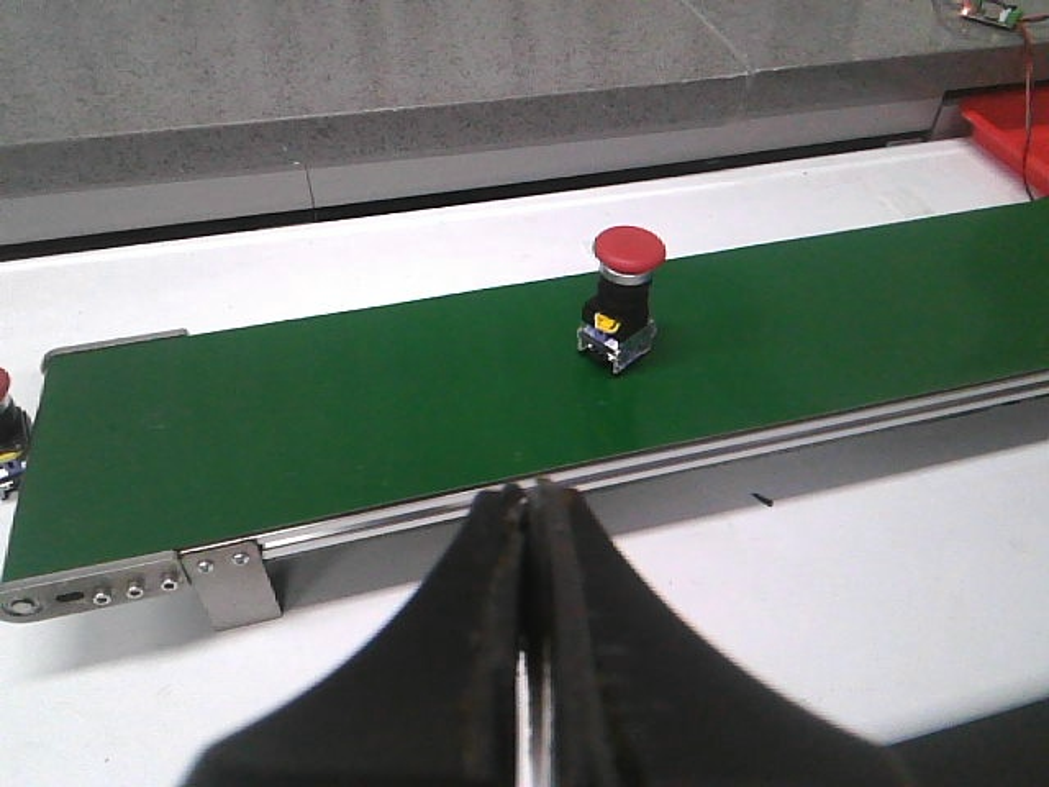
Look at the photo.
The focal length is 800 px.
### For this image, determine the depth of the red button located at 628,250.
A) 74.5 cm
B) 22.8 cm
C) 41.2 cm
C

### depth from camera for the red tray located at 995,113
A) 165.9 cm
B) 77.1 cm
B

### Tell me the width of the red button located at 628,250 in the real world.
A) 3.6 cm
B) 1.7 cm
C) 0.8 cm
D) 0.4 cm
A

